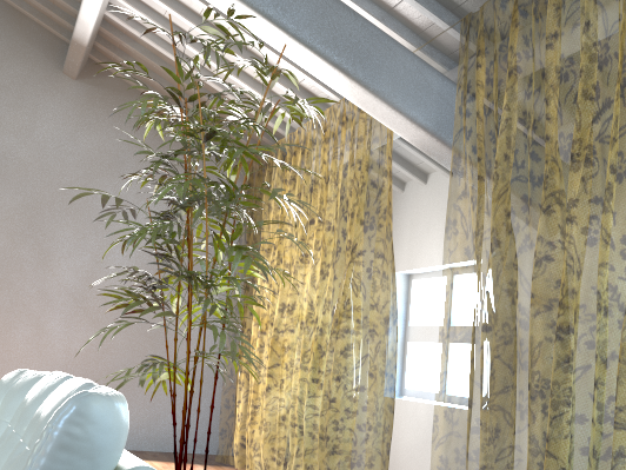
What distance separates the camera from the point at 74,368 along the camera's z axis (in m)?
9.00

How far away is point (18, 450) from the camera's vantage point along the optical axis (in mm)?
2762

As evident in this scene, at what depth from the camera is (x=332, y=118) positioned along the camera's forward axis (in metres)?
12.9

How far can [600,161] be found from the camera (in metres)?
9.57

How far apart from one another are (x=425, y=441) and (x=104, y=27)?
13.2ft

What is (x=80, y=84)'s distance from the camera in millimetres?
9243

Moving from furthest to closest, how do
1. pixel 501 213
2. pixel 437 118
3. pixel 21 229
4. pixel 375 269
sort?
pixel 375 269 → pixel 501 213 → pixel 21 229 → pixel 437 118

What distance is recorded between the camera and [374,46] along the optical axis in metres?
5.20

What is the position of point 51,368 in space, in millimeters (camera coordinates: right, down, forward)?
(-2253, 1144, 8939)

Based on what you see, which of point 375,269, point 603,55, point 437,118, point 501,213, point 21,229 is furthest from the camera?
point 375,269

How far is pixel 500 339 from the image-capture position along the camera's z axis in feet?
49.1

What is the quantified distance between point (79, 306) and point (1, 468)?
638cm

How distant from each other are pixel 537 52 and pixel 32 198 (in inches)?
199

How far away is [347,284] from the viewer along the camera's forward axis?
69.7 feet

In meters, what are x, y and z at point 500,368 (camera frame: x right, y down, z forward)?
(2.67, 1.89, 14.82)

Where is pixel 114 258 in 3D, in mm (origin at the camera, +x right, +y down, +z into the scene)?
(-1750, 208, 9192)

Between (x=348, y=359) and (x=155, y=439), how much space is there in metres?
10.9

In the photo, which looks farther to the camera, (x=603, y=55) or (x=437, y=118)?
(x=603, y=55)

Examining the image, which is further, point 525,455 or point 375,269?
point 375,269

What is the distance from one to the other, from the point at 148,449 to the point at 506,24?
5461 millimetres

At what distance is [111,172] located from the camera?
30.3ft

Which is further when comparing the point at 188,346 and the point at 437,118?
the point at 437,118

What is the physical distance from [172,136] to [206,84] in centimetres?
126
